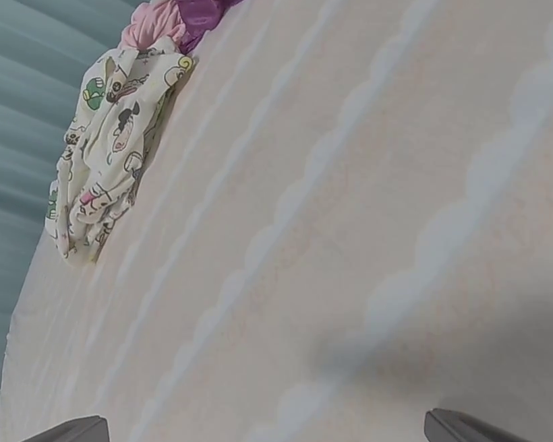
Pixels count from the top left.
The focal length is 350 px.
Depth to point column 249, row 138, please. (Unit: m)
Approximately 0.224 metres.
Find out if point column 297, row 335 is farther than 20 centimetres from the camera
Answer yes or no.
no
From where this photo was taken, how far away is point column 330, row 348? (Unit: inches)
Point column 330, row 348 sits about 5.0 inches away.
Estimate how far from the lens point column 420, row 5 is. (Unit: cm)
I'd estimate 15.0 centimetres.
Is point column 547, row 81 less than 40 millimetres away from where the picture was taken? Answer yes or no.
no
